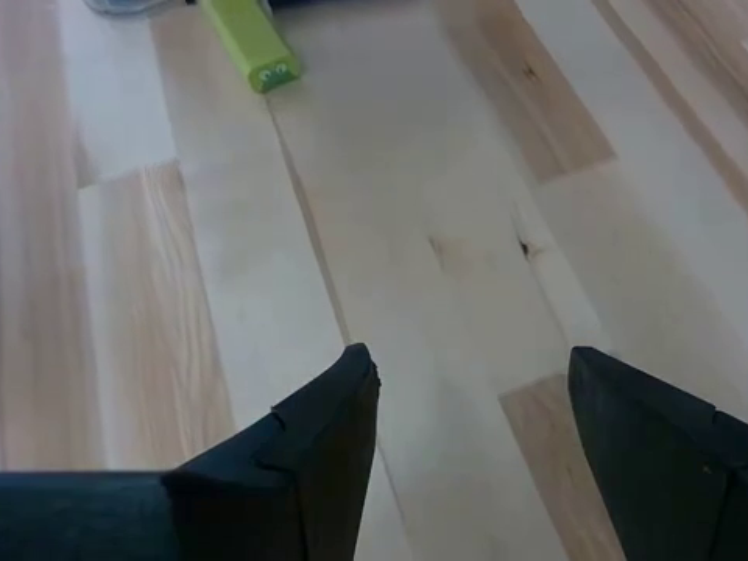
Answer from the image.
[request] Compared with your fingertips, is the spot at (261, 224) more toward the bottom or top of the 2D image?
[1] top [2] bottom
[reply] [1]
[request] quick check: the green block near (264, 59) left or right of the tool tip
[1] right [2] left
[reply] [2]
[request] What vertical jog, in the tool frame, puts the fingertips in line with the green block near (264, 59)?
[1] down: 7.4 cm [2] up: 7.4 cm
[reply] [2]
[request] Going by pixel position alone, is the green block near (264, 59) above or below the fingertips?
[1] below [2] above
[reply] [2]
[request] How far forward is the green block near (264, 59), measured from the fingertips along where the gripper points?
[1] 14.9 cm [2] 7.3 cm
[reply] [1]
